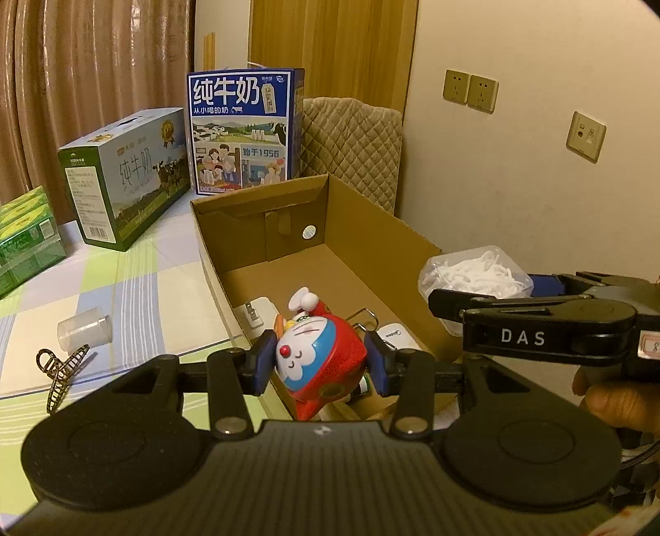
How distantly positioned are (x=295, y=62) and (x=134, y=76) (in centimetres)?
86.8

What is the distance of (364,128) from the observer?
2.446 feet

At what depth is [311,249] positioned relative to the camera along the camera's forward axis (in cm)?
50.1

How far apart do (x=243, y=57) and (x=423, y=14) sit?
21.28 inches

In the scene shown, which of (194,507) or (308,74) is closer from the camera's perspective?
(194,507)

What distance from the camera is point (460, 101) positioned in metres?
0.675

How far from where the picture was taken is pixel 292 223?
1.498 feet

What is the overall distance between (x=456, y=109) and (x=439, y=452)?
0.859 metres

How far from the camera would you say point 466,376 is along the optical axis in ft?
0.268

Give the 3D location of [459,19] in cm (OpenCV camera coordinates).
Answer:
(36.2, -64.2, 56.3)

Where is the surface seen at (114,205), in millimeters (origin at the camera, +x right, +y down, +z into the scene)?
(-342, -93, 416)

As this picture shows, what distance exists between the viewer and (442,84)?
702mm

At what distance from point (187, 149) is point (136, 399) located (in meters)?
0.675

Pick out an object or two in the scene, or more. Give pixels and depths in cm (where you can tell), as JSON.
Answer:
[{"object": "green milk carton", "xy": [124, 177], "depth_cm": 42.8}, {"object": "checked cloth", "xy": [136, 280], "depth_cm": 41.4}, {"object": "open cardboard box", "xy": [371, 231], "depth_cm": 39.6}, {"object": "clear small cup", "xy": [85, 330]}, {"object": "blue milk carton", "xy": [246, 132], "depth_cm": 54.3}, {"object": "green shrink-wrapped pack", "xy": [25, 237]}]

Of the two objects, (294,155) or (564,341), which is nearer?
(564,341)

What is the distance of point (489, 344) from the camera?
117 millimetres

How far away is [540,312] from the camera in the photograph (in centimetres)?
10.8

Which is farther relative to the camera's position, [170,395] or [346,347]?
[346,347]
